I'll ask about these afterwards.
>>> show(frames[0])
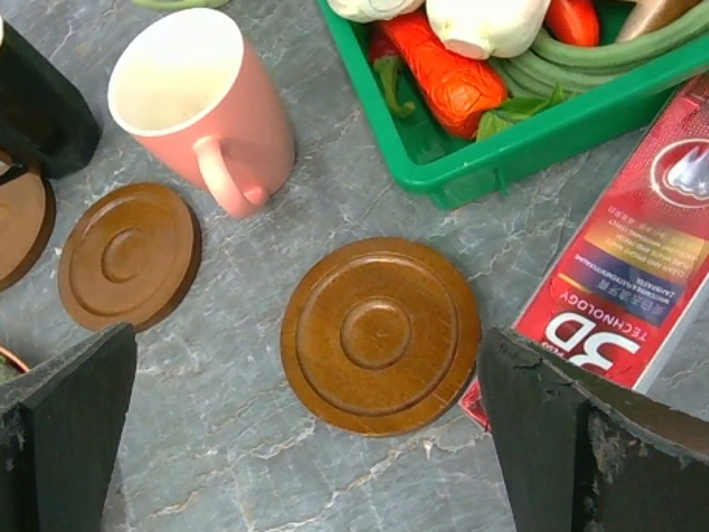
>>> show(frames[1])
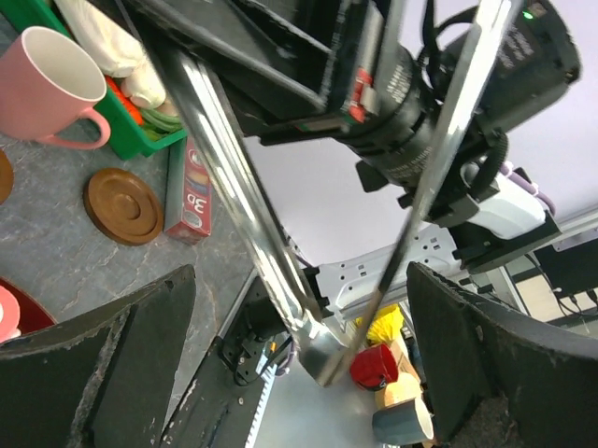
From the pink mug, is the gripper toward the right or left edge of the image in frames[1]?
right
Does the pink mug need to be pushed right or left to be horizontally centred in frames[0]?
right
